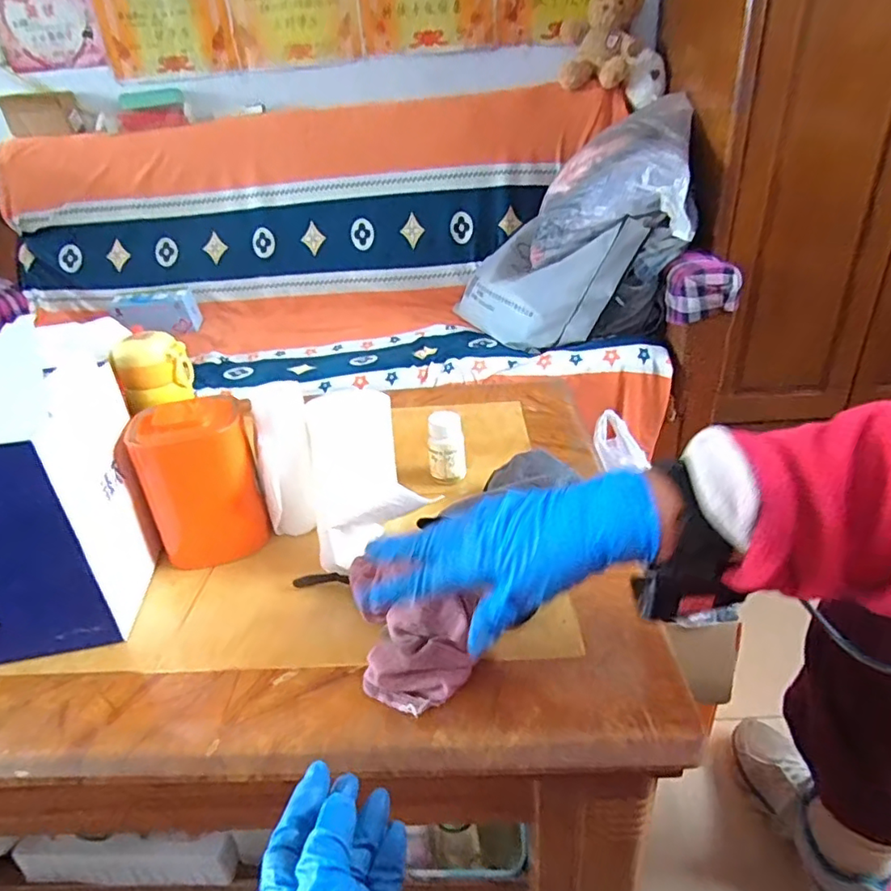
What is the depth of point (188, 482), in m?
0.552
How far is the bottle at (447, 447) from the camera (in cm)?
67.3
